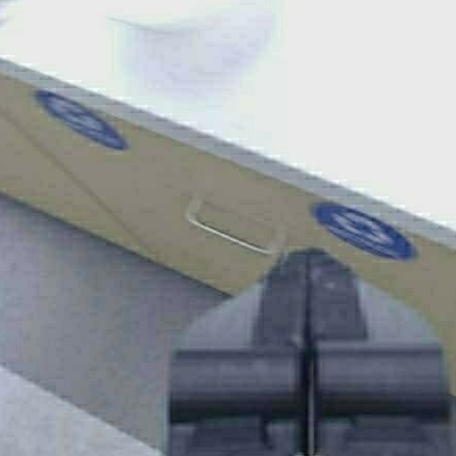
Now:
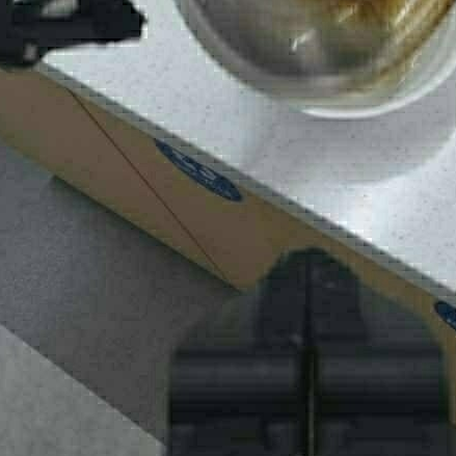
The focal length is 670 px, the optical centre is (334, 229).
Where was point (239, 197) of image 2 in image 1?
[122, 141]
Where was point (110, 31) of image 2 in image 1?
out of view
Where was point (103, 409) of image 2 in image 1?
[57, 406]
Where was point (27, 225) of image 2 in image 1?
out of view
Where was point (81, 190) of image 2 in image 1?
[11, 196]
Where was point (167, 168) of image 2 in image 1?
[58, 130]
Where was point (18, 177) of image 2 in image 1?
out of view
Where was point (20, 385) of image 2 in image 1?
out of view
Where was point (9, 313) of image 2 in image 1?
out of view
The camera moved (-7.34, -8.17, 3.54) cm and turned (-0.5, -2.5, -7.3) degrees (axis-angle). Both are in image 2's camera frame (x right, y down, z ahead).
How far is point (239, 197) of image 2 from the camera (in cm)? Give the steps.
Same point in image 1: (122, 141)
Lens distortion: small
With the camera's turn undone = (122, 141) rotated by (0.5, 2.5, 7.3) degrees = (166, 112)
Parallax in y = 112 - 197 = -85 px
Pixels from centre = 112 - 229 = -117 px
Depth = (focal length * move down - pixels from centre * move ahead) / parallax = (670 * (-8.17) - (-117) * 3.54) / (-85) = (-5473.9 - (-414.18)) / (-85) = -5059.72 / (-85) = 59.5 cm
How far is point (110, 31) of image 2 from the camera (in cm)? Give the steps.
Same point in image 1: out of view, so can't triangulate
Depth: about 24.2 cm
